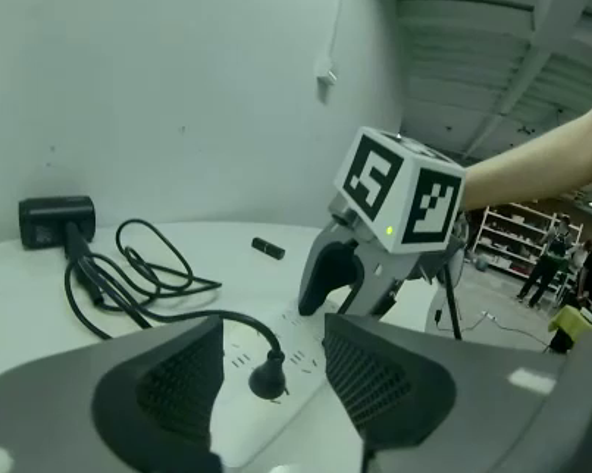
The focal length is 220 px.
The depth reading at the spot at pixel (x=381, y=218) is 6in.
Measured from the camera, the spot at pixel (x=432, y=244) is 6in away.
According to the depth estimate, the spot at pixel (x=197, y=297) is 10in from the camera.
